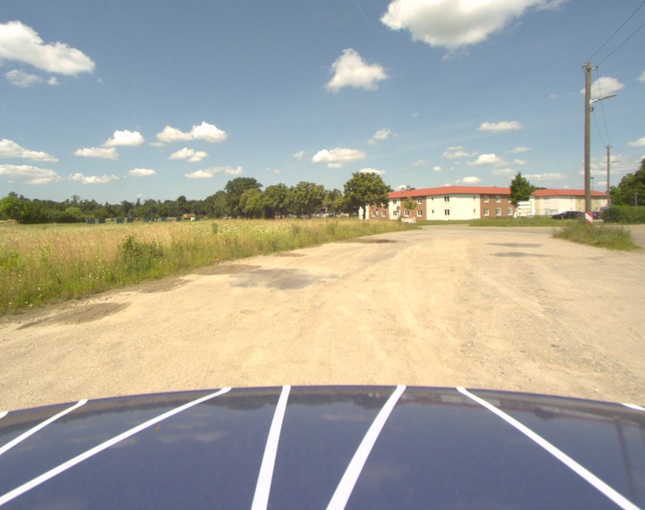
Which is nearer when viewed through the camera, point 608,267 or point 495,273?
point 495,273

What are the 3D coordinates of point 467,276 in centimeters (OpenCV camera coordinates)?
(368, 52, 932)

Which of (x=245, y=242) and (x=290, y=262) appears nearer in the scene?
(x=290, y=262)

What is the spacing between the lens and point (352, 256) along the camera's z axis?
14.0 m

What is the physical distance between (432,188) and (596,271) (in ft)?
240

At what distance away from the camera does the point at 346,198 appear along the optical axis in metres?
66.7

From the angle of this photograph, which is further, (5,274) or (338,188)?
(338,188)

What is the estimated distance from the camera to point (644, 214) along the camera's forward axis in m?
44.7

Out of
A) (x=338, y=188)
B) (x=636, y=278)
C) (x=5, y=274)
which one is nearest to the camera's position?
(x=5, y=274)

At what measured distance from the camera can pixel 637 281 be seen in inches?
338

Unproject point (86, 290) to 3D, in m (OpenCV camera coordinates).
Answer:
(-5.15, 0.79, 7.01)

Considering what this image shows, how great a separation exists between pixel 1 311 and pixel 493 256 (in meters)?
13.9

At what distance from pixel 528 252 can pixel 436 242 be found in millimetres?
6508

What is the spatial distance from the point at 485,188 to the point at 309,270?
7746 cm

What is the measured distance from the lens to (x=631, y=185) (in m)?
85.5

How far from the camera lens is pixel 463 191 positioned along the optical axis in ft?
233

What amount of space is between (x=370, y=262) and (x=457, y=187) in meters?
67.6

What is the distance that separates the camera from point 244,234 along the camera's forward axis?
53.9ft

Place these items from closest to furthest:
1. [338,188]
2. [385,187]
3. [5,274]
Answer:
[5,274] < [385,187] < [338,188]

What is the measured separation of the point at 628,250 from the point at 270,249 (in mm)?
13302

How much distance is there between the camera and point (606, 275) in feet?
30.7

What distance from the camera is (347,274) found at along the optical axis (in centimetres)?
997

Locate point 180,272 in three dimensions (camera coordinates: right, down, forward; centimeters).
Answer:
(-418, 51, 969)
